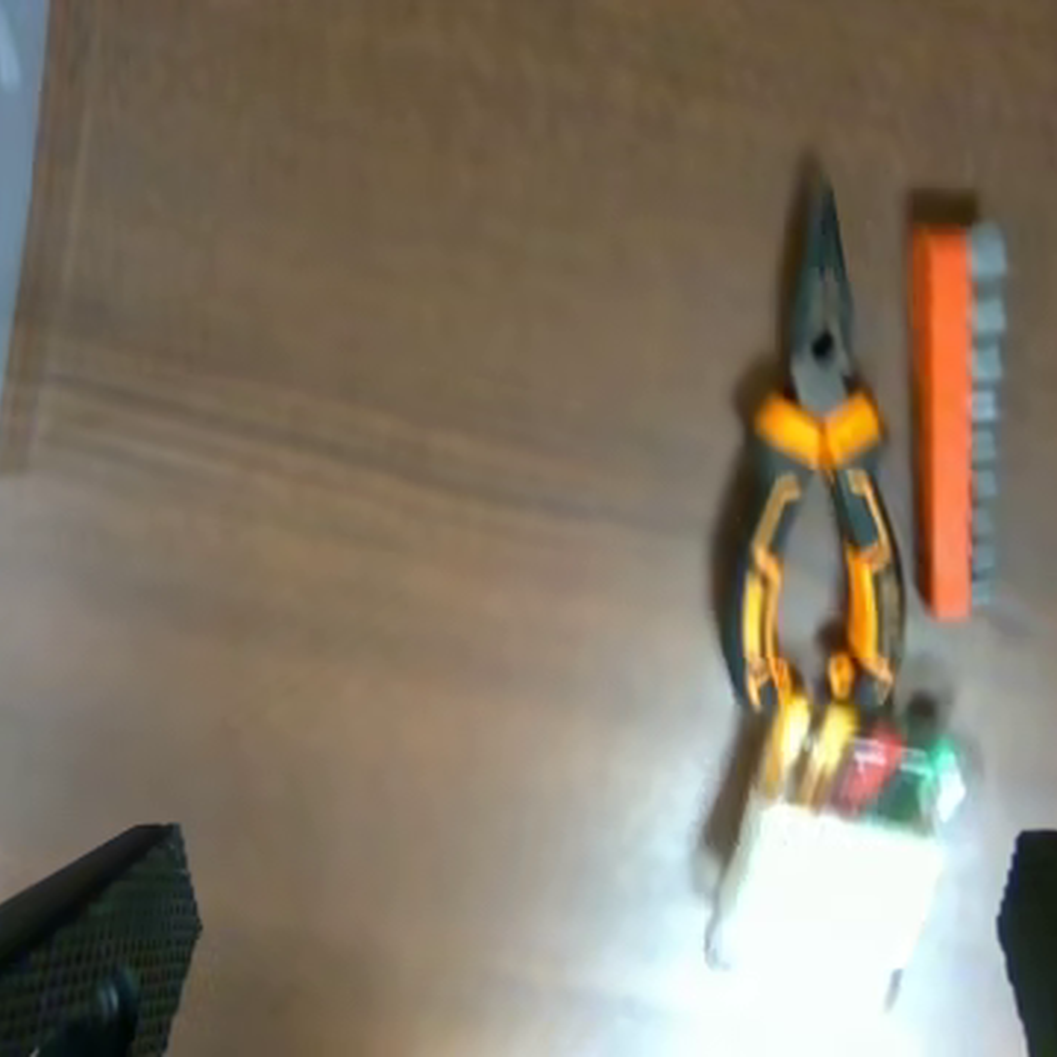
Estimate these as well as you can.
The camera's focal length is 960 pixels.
Counting pixel columns from the left edge, does the orange bit strip come before the middle column? Return JSON.

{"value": "no"}

To lose sight of the orange bit strip as quickly as possible by panning, which way should the camera go, left or right? Return JSON.

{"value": "left"}

Would lifting the small white box at (835, 882) straight up in the picture leave it on the right side of the image? Return JSON.

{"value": "yes"}

Tapping the small white box at (835, 882) on its left edge sends it which way, toward the centre or away from the centre of the image? Return JSON.

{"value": "away from the centre"}

